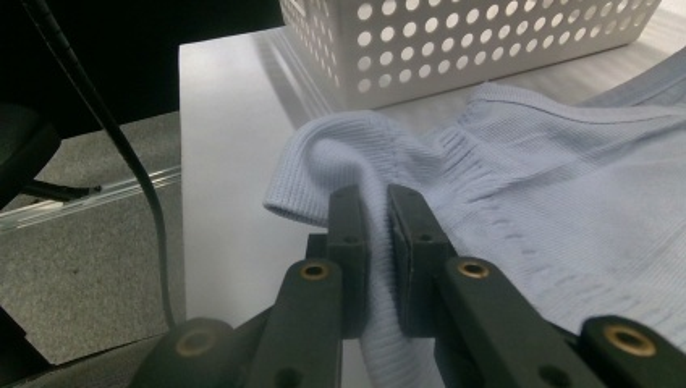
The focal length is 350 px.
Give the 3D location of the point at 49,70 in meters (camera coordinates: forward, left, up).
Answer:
(1.048, 0.880, 0.371)

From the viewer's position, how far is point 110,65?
42.77 inches

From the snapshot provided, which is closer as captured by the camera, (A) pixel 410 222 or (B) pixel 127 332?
(A) pixel 410 222

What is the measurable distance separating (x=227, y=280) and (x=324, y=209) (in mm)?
76

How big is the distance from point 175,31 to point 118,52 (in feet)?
0.600

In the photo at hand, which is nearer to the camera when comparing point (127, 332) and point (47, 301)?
point (127, 332)

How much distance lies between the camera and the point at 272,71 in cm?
30.5

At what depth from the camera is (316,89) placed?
10.97 inches

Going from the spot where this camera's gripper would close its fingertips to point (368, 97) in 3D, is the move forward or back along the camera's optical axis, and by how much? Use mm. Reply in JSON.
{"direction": "forward", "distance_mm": 129}

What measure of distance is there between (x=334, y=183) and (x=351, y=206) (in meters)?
0.030

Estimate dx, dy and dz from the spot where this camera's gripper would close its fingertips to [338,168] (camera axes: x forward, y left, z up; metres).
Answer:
(0.012, 0.010, 0.015)

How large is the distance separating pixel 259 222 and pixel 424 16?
0.156 meters

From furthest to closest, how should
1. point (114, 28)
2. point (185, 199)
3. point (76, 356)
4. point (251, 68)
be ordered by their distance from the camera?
point (114, 28), point (76, 356), point (251, 68), point (185, 199)

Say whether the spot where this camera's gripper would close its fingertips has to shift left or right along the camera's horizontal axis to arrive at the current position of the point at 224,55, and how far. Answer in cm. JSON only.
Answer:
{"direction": "left", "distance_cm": 12.1}

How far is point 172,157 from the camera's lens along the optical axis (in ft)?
4.180

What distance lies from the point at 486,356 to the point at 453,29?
22.2cm

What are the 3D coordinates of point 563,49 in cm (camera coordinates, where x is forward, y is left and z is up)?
(27.1, -17.2, 11.2)

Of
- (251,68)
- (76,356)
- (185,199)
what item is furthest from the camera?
(76,356)

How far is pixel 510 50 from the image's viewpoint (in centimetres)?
25.4

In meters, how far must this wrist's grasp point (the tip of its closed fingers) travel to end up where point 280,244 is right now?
0.080

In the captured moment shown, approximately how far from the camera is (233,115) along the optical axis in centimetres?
26.1

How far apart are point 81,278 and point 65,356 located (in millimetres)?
215

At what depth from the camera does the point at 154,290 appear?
36.04 inches

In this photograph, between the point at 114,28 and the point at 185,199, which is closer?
the point at 185,199

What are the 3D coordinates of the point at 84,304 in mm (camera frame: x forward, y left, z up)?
(898, 663, -287)

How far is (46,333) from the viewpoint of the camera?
85.1 centimetres

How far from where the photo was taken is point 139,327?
0.848m
